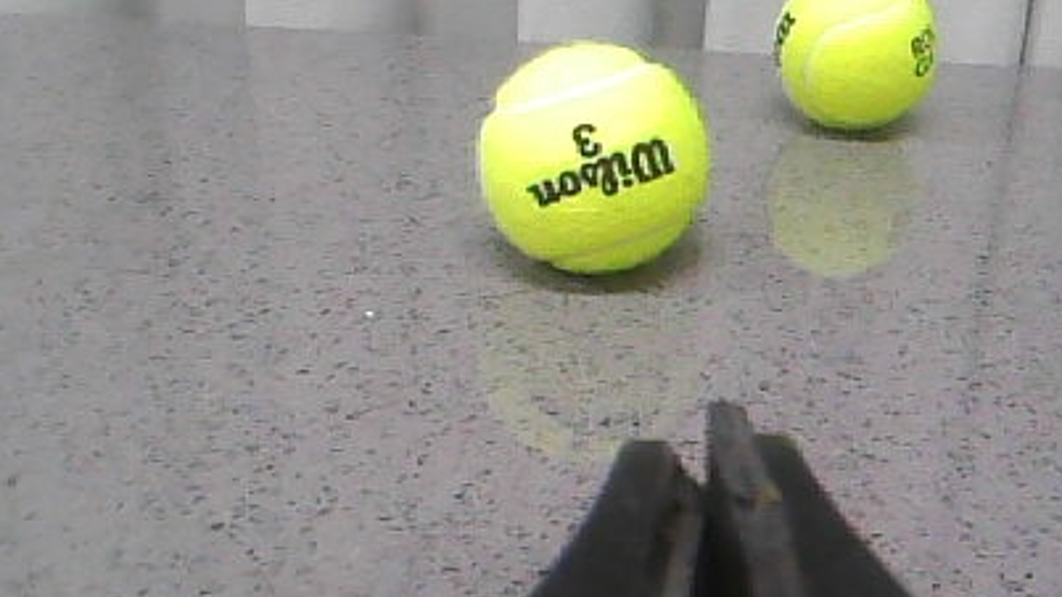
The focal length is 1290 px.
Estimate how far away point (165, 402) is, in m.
0.316
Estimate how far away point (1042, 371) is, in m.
0.347
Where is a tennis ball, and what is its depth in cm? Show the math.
Pixel: (595, 143)
Opposite edges: (593, 43), (593, 273)
Size in pixels = 273 − 43 = 230 px
Actual size ≈ 6.7 cm
Distance = focal length × actual size ÷ size in pixels = 1290 × 6.7 ÷ 230 = 37.6 cm
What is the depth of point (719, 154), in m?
0.510
